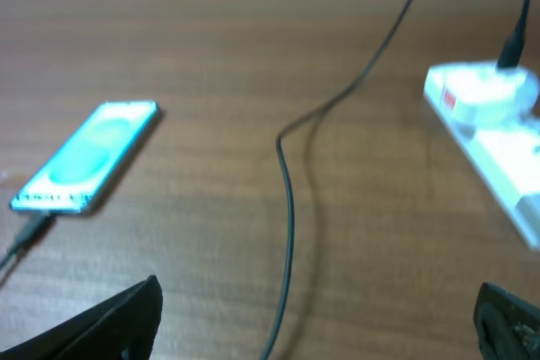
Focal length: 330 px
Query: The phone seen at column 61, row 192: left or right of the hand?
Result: left
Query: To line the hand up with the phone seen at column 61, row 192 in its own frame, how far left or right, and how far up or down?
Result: 21 centimetres left, 5 centimetres down
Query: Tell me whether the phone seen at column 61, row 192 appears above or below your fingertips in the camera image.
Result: above
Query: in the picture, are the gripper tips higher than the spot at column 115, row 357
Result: yes
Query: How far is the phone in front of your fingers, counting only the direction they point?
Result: 16 centimetres
